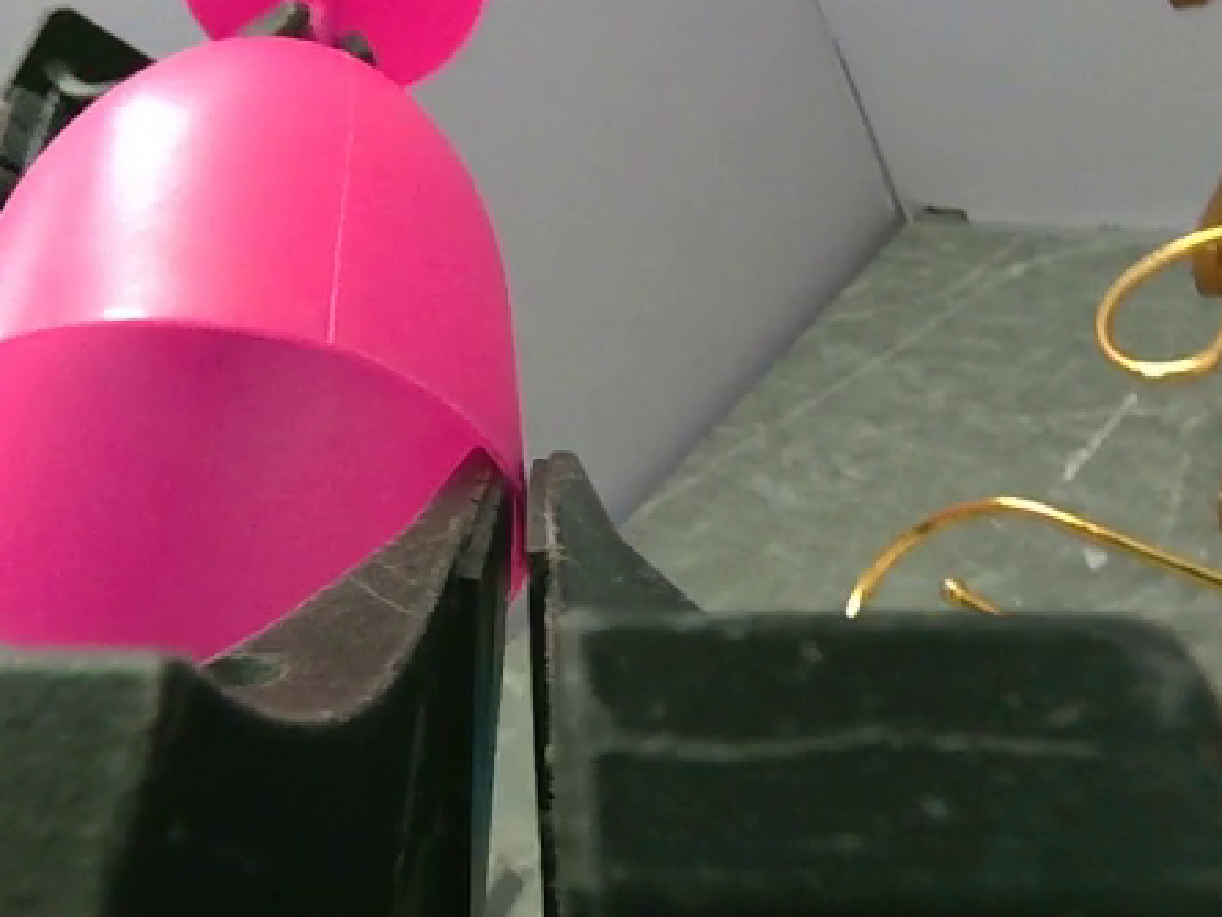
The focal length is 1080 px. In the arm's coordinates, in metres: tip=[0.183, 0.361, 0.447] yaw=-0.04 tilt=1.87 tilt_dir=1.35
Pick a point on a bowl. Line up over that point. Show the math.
Bowl: pixel (215, 404)
Where the gripper would land: (541, 462)
Gap right in the picture ≈ -0.033 m
Gap up in the picture ≈ 0.000 m
Picture right, in the arm's axes = (cos(yaw), sin(yaw)) = (cos(-0.04), sin(-0.04)) = (0.999, -0.040)
Picture up, in the arm's axes = (-sin(yaw), cos(yaw)) = (0.040, 0.999)
Move = gap right × picture right + gap up × picture up = -0.033 × (0.999, -0.040) + 0.000 × (0.040, 0.999) = (-0.033, 0.001) m
Target = tip + move = (0.183, 0.361) + (-0.033, 0.001) = (0.150, 0.362) m
Length of the move = √((-0.033)² + 0.001²) = 0.033 m
Already lined up (within 0.02 m)? 0.033 ≥ 0.02, so no
